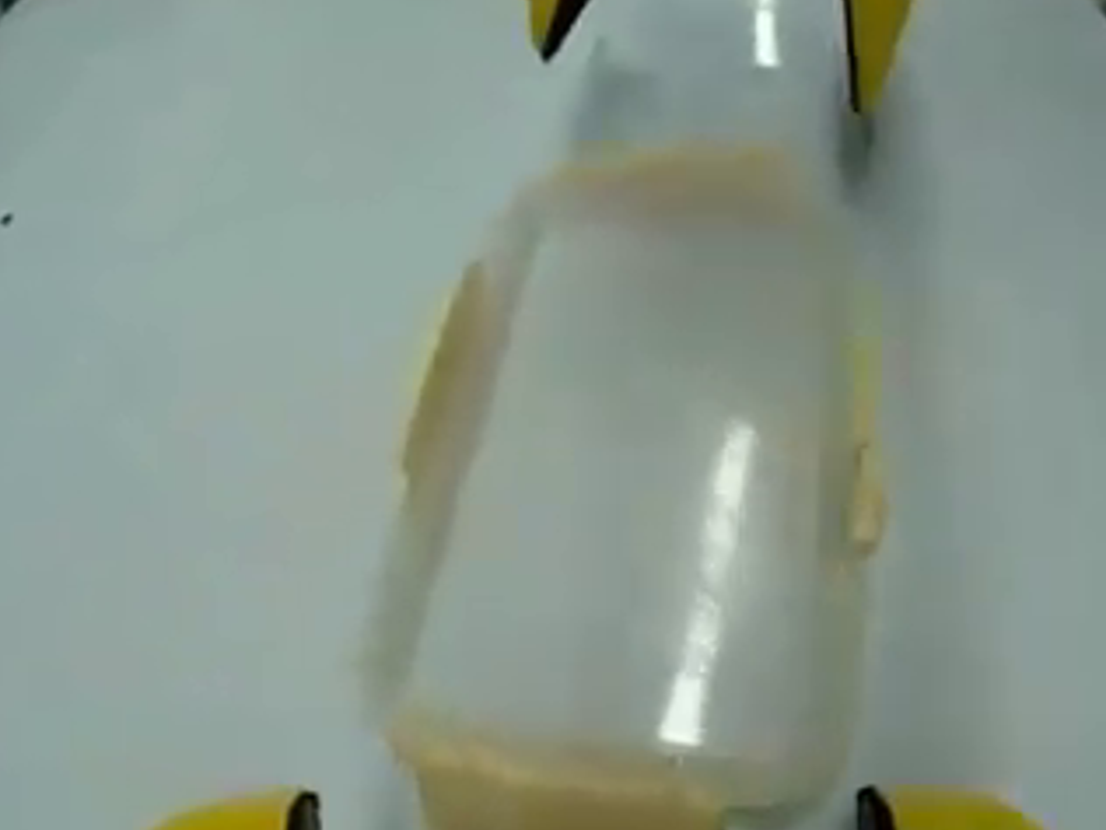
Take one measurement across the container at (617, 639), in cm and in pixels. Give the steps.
Real size ≈ 12.0 cm
Edge pixels: (402, 475), (873, 544)
Size in pixels = √((873 − 402)² + (544 − 475)²) = 476 px
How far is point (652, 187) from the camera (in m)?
0.234
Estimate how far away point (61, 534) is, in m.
0.202
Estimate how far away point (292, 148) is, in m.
0.283
